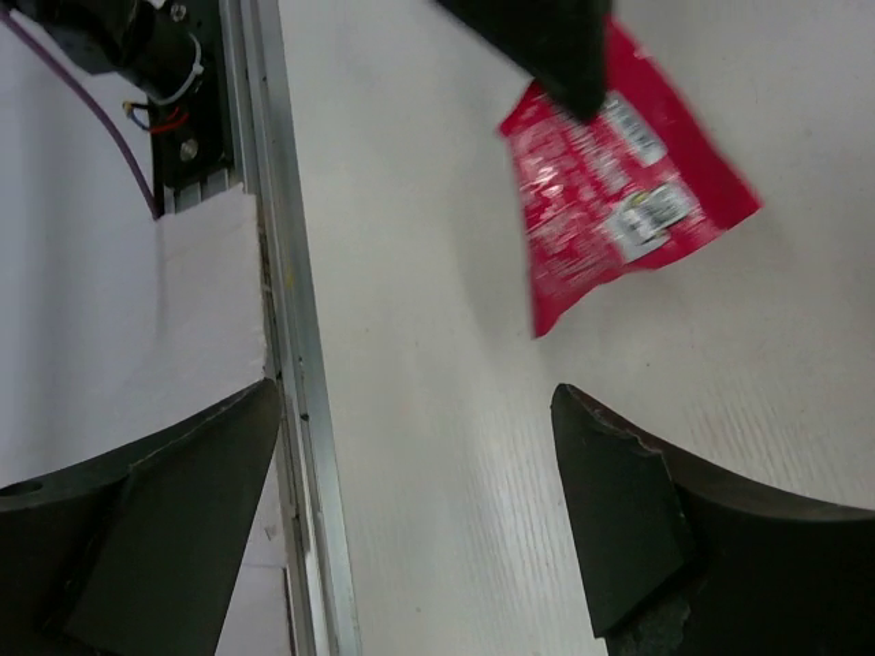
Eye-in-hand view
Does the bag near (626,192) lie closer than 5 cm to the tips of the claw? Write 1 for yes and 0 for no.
0
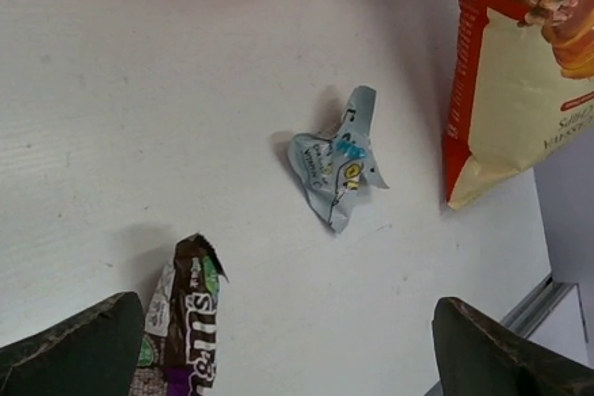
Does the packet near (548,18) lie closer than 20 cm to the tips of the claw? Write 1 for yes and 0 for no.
0
